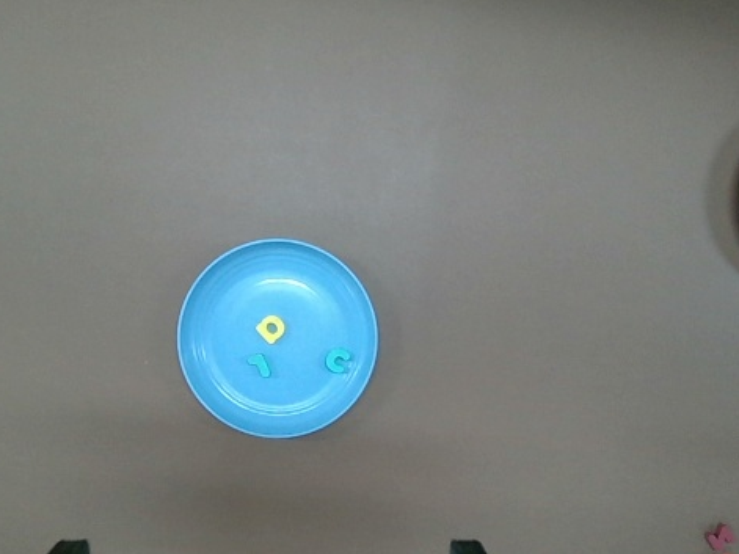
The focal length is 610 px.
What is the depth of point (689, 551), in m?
0.648
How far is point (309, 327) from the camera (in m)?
0.616
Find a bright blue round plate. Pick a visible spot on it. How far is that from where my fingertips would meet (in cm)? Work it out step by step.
Where the fingertips would meet: pixel (272, 552), depth ≈ 16.4 cm
Bright blue round plate: pixel (276, 327), depth ≈ 61.4 cm
Ahead = object depth − fingertip depth = 61.4 − 16.4 = 45.0 cm
Right of the fingertips ≈ -2.4 cm
Down from the fingertips ≈ -5.7 cm
Straight-line distance = √(ahead² + right² + down²) = √(45.0² + (-2.4)² + (-5.7)²) = 45.4 cm
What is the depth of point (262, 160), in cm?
60.9
